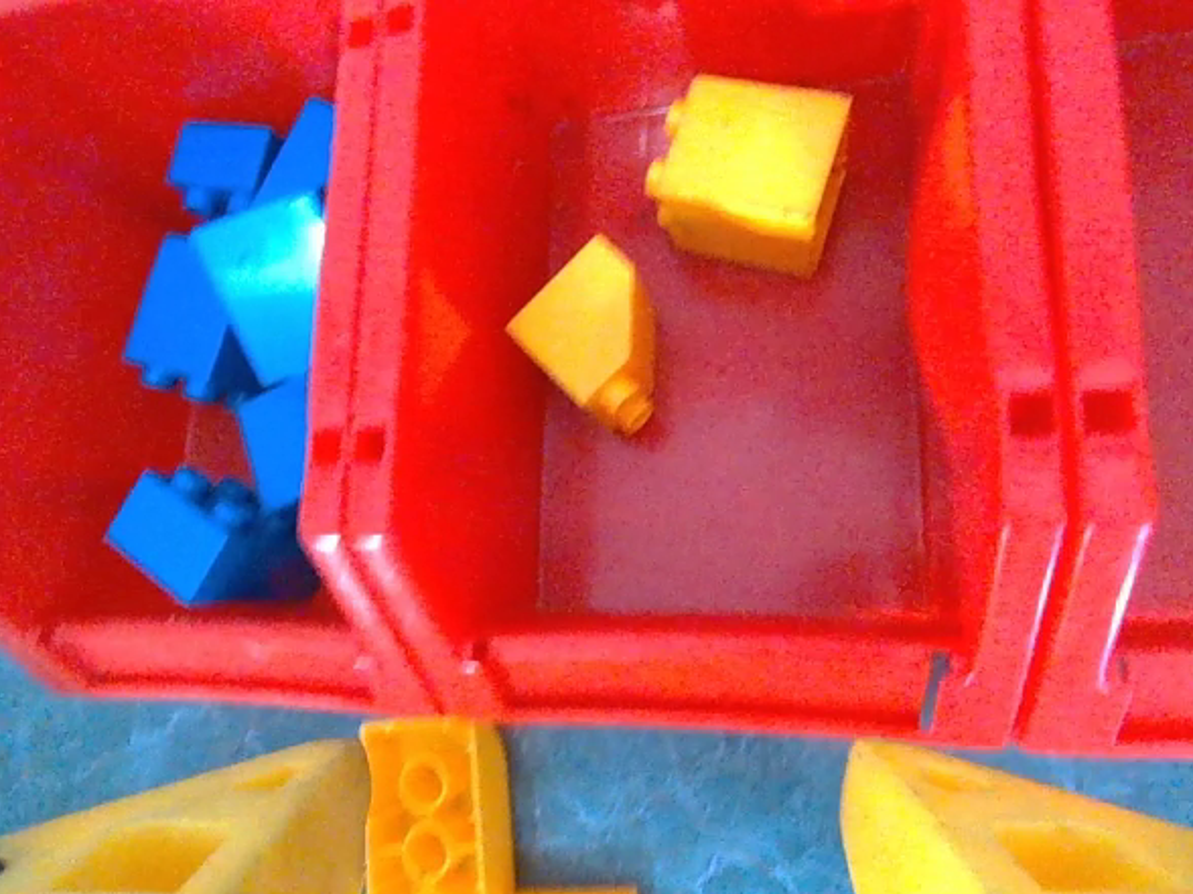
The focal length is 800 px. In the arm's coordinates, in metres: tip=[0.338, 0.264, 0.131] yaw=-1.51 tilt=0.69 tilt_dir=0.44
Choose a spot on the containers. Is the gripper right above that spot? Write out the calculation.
Containers: pixel (678, 653)
Where the gripper would land: (714, 711)
Offset right in the image ≈ -0.005 m
Offset up in the image ≈ 0.012 m
Image right, in the arm's axes = (cos(yaw), sin(yaw)) = (cos(-1.51), sin(-1.51)) = (0.061, -0.998)
Image up, in the arm's axes = (-sin(yaw), cos(yaw)) = (0.998, 0.061)
Move = offset right · image right + offset up · image up = -0.005 · (0.061, -0.998) + 0.012 · (0.998, 0.061) = (0.012, 0.006) m
New position = tip + move = (0.338, 0.264) + (0.012, 0.006) = (0.350, 0.270) m
Distance to move = √(0.012² + 0.006²) = 0.013 m
Lined up (within 0.02 m)? 0.013 < 0.02, so yes
